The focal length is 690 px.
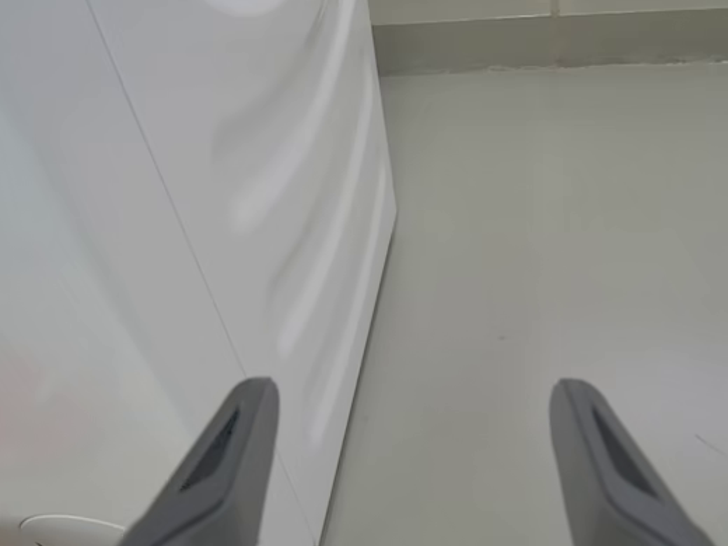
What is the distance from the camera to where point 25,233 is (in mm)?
245

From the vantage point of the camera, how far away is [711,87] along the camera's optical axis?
942mm

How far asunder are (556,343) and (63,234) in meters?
0.49

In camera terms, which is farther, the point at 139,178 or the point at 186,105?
the point at 186,105

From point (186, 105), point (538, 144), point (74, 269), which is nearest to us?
point (74, 269)

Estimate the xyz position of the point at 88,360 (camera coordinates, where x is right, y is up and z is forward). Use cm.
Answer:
(-11.6, -3.7, 29.0)

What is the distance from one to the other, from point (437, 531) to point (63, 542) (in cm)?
26.4

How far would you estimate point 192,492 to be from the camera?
8.3cm

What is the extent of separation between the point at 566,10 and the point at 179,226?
865 millimetres

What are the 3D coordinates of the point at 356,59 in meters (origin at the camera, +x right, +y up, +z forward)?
(-0.007, 0.184, 0.618)

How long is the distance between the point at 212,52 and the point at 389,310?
15.93 inches

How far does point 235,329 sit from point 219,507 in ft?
0.94

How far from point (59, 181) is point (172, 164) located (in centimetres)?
7.2

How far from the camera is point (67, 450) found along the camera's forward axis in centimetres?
34.7

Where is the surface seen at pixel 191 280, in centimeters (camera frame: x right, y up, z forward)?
(-7.8, -0.4, 31.6)

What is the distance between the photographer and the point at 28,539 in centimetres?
43.9

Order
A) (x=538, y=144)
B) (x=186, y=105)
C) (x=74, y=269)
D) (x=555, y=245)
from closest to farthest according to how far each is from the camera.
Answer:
(x=74, y=269) → (x=186, y=105) → (x=555, y=245) → (x=538, y=144)

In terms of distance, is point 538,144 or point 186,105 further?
point 538,144

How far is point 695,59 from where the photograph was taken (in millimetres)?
989

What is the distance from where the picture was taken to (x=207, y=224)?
331 mm

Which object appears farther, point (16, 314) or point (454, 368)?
point (454, 368)

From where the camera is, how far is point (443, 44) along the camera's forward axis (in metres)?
1.06

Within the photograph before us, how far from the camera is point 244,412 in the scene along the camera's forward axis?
0.320ft
